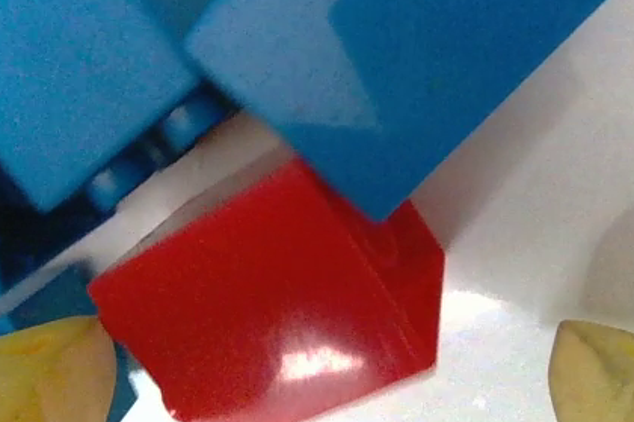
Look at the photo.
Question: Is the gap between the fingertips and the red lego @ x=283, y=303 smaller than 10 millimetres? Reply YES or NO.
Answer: NO.

